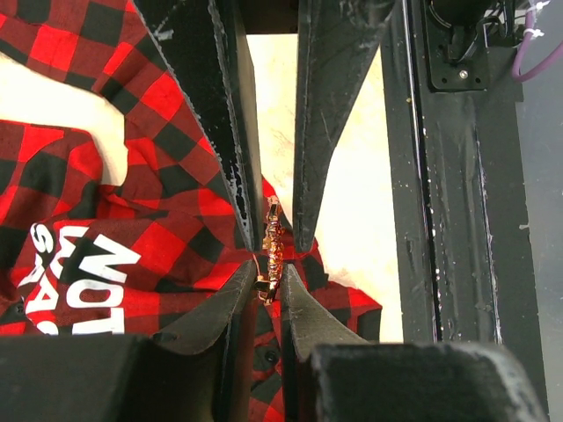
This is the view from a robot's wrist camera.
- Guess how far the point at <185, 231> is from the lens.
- 0.302 m
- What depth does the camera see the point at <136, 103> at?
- 0.353 m
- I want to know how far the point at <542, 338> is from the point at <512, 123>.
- 0.241 m
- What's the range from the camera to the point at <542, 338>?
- 0.367 m
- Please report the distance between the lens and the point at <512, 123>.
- 0.390 m
